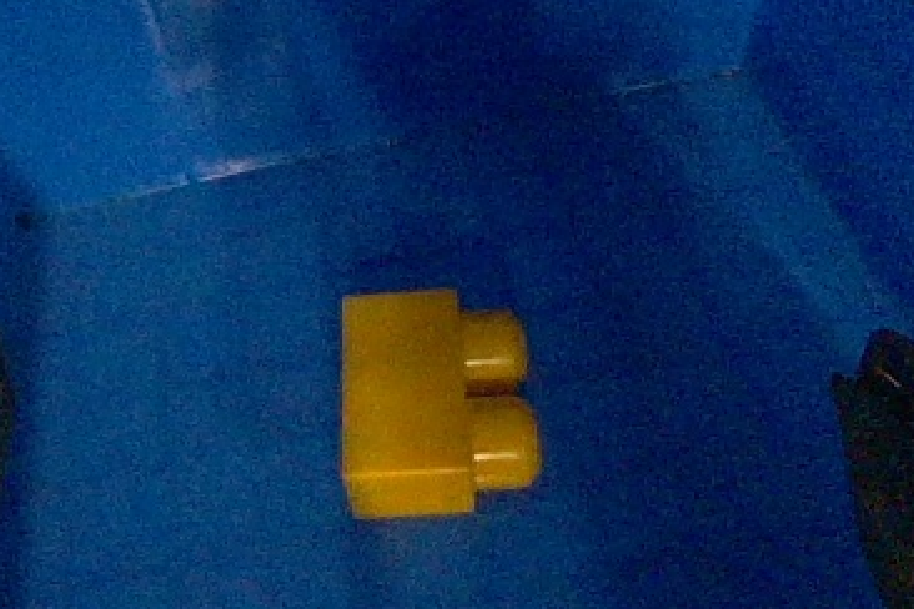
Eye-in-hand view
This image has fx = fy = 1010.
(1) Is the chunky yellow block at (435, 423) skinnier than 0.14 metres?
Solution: yep
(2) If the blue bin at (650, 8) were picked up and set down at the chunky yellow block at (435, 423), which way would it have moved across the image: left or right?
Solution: left
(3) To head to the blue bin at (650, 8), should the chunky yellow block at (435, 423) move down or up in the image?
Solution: up
